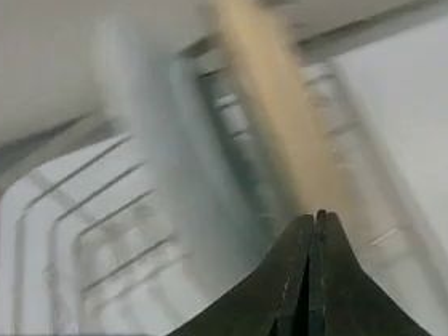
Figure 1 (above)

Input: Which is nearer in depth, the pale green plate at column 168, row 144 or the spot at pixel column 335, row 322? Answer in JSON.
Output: {"estimate": "spot at pixel column 335, row 322"}
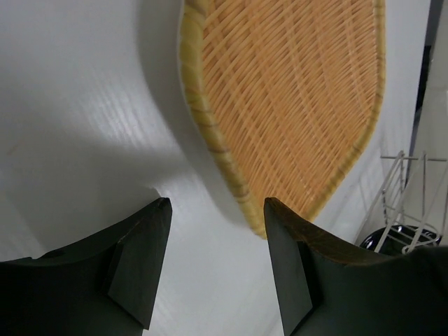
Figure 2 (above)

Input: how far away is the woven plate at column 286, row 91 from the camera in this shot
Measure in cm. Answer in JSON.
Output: {"estimate_cm": 17.9}
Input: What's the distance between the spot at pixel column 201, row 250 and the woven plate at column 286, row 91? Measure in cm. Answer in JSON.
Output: {"estimate_cm": 11.7}
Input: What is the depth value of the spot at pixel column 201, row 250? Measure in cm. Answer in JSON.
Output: {"estimate_cm": 17.8}
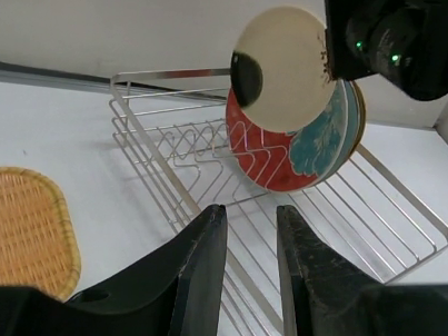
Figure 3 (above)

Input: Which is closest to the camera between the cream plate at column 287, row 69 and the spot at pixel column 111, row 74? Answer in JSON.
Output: {"estimate": "cream plate at column 287, row 69"}
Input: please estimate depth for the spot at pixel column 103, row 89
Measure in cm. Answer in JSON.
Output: {"estimate_cm": 72.6}
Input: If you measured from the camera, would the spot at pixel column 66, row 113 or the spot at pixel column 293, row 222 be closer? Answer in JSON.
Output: {"estimate": "spot at pixel column 293, row 222"}
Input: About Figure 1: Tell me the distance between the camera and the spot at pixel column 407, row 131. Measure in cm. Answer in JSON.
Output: {"estimate_cm": 47.9}
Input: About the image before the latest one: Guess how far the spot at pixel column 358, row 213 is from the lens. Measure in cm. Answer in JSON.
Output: {"estimate_cm": 37.5}
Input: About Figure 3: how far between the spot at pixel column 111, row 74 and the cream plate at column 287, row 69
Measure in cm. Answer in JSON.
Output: {"estimate_cm": 34.9}
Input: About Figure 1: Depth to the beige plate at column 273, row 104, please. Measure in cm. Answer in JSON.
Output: {"estimate_cm": 31.6}
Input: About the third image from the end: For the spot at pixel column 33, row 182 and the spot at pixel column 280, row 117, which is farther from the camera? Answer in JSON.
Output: {"estimate": "spot at pixel column 33, row 182"}
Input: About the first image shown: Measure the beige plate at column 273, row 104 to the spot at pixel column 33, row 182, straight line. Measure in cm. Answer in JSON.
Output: {"estimate_cm": 47.2}
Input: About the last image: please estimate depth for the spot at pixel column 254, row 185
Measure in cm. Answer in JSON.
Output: {"estimate_cm": 66.3}
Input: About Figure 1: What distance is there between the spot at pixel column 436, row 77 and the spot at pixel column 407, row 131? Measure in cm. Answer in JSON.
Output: {"estimate_cm": 5.5}
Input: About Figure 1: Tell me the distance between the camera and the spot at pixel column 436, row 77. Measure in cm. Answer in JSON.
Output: {"estimate_cm": 49.2}
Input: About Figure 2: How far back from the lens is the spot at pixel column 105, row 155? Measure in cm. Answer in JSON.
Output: {"estimate_cm": 12.1}
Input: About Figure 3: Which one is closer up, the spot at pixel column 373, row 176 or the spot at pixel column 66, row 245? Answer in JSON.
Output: {"estimate": "spot at pixel column 66, row 245"}
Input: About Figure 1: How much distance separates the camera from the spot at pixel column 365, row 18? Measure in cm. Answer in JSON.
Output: {"estimate_cm": 57.6}
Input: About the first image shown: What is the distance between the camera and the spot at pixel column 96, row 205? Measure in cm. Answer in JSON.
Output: {"estimate_cm": 64.6}
